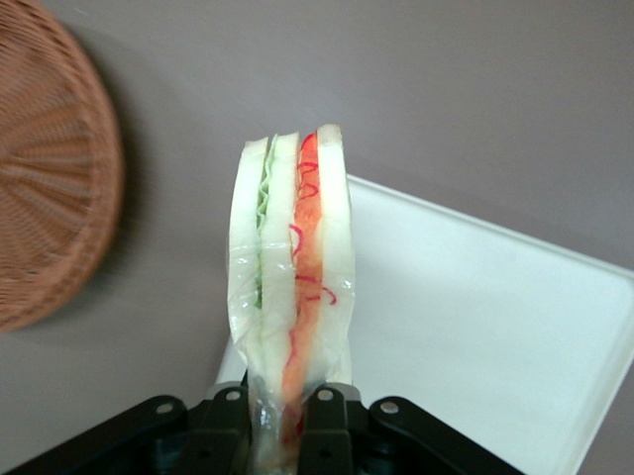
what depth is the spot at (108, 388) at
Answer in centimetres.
about 38.2cm
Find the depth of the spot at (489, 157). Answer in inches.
about 13.8in
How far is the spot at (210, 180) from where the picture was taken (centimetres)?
about 35.1cm
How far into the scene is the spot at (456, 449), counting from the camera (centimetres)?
about 9.2cm
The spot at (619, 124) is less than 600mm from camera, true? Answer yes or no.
yes
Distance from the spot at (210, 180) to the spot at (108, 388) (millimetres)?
about 233mm
